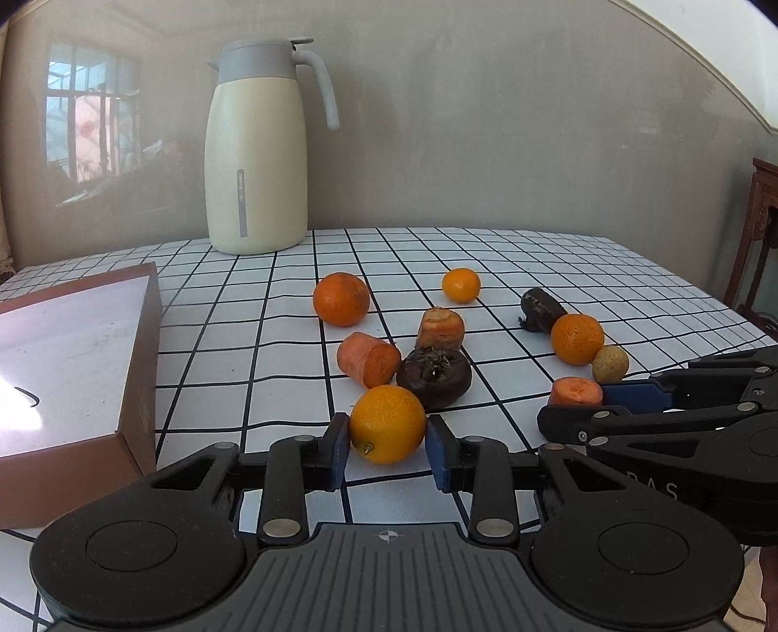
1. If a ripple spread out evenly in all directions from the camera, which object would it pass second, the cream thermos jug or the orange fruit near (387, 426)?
the cream thermos jug
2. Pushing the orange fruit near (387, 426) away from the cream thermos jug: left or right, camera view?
right
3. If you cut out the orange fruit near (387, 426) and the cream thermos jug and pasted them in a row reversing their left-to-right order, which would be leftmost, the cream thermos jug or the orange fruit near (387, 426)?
the orange fruit
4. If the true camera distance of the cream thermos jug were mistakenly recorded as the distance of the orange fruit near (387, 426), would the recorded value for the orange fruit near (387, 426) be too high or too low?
too high
